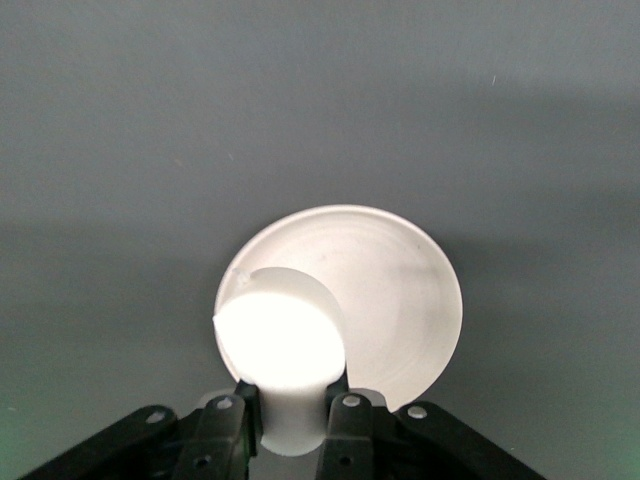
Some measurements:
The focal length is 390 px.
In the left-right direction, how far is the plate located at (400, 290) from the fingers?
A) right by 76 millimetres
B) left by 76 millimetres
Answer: A)
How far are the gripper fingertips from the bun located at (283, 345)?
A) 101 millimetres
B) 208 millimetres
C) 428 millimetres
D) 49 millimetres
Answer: D)
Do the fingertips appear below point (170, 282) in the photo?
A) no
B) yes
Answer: B)
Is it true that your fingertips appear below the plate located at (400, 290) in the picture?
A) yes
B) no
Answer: A)
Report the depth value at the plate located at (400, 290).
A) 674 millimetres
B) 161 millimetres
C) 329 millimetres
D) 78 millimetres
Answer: C)
